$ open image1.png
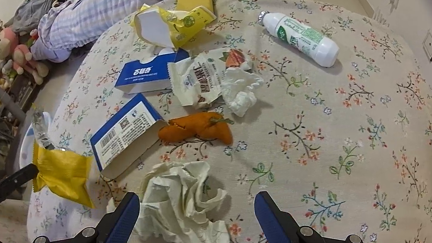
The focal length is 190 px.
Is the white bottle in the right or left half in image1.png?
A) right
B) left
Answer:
A)
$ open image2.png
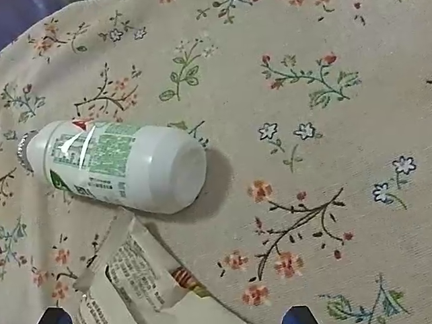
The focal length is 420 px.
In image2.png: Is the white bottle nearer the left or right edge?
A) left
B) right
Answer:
A)
